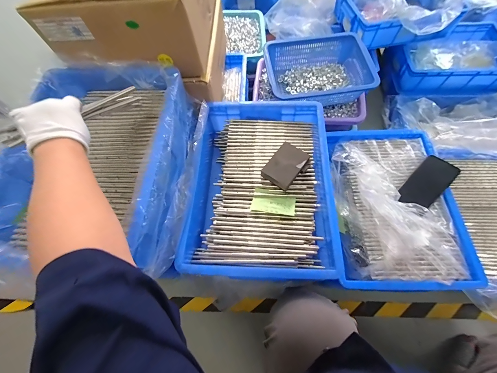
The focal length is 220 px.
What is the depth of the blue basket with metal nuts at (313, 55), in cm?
68.8
